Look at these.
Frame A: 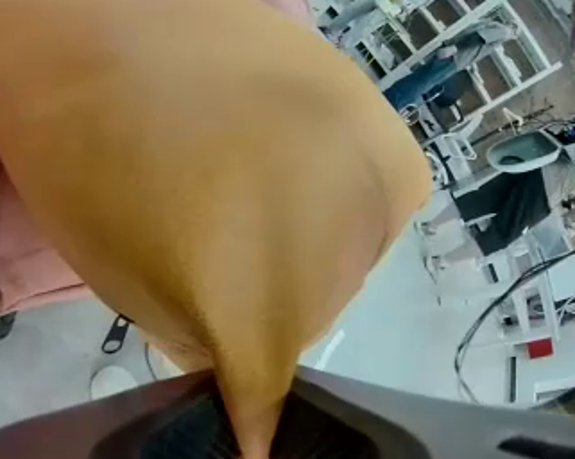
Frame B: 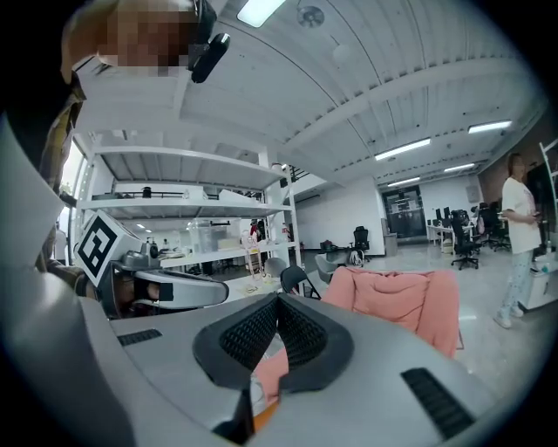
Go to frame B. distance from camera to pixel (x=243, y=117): 1.63 m
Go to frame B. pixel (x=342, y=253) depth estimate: 4.46 m
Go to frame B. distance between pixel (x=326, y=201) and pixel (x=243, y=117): 4.22 m
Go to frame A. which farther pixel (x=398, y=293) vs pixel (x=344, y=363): pixel (x=398, y=293)
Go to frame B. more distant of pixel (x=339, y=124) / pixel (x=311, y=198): pixel (x=311, y=198)
